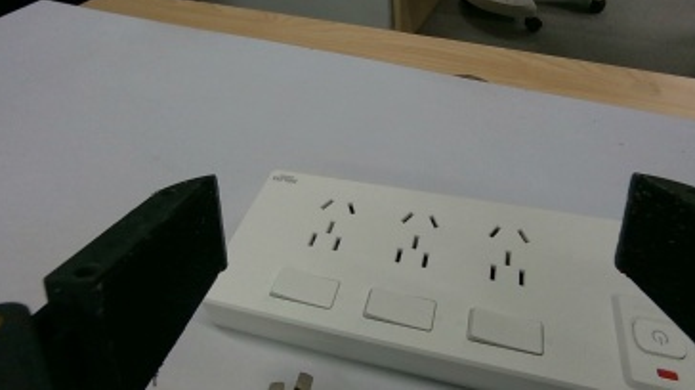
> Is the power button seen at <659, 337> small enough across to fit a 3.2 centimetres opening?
Yes
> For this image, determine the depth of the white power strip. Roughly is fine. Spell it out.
Eighteen centimetres
